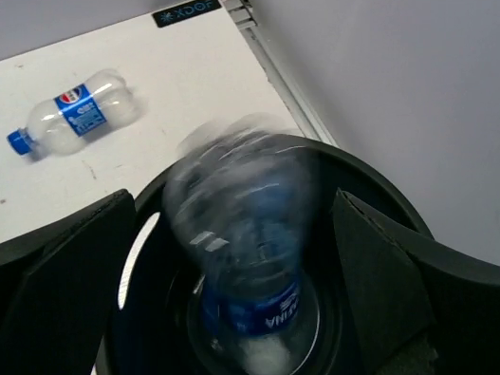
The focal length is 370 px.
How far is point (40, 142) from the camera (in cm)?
46.8
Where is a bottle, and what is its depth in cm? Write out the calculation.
Pixel: (101, 103)
Edge pixels: (15, 150), (128, 90)
Size in the image = sqrt((128 - 15)^2 + (150 - 90)^2) = 128 px
Actual size ≈ 15.5 cm
Depth = focal length * actual size / size in the image = 370 * 15.5 / 128 = 44.8 cm
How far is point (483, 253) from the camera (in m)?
0.37
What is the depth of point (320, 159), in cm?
23.8
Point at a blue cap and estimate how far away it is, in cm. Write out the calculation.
Pixel: (19, 139)
Edge pixels: (14, 132), (28, 152)
Size in the image = sqrt((28 - 14)^2 + (152 - 132)^2) = 24 px
Actual size ≈ 2.9 cm
Depth = focal length * actual size / size in the image = 370 * 2.9 / 24 = 44.7 cm
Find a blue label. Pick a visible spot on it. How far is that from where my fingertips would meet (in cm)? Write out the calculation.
Where the fingertips would meet: pixel (233, 200), depth ≈ 14.9 cm
Blue label: pixel (76, 104), depth ≈ 45.1 cm
Ahead = object depth - fingertip depth = 45.1 - 14.9 = 30.2 cm
Right of the fingertips ≈ -20.4 cm
Down from the fingertips ≈ -8.2 cm
Distance = sqrt(ahead^2 + right^2 + down^2) = sqrt(30.2^2 + (-20.4)^2 + (-8.2)^2) = 37.4 cm
